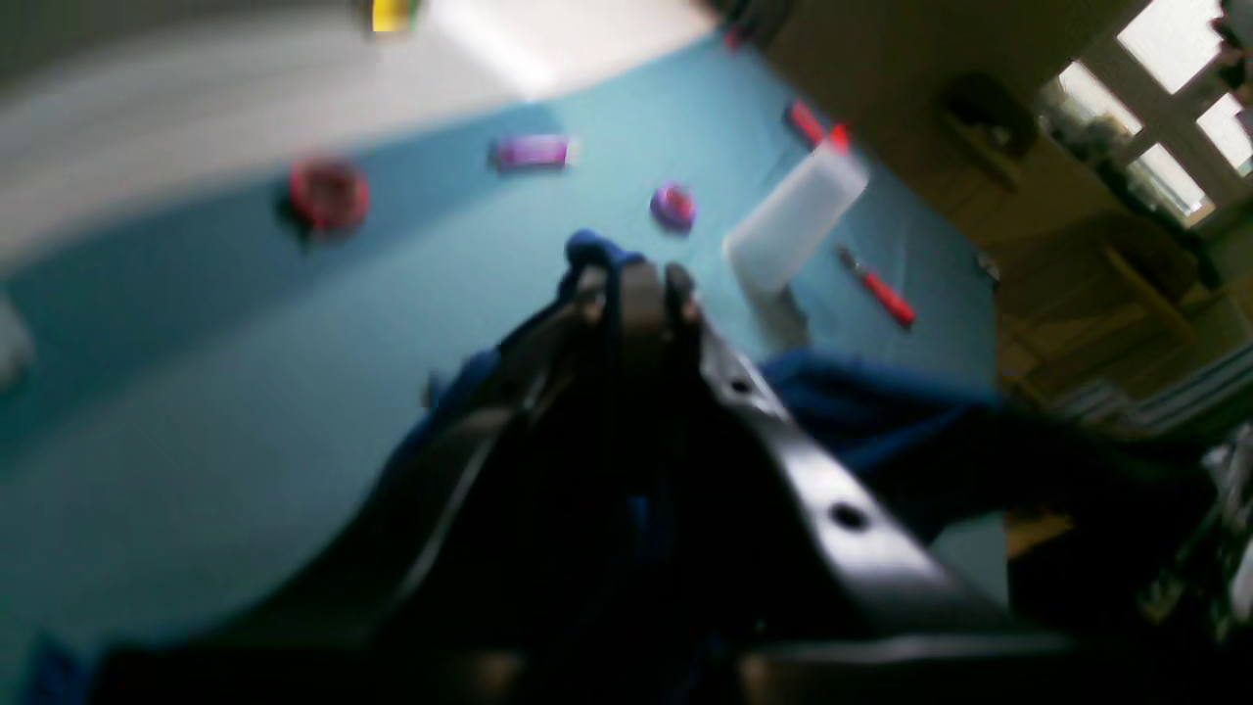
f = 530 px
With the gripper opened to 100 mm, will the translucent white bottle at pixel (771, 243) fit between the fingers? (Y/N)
Y
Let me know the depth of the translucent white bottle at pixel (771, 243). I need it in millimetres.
545
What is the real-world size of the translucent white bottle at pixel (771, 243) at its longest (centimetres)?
16.2
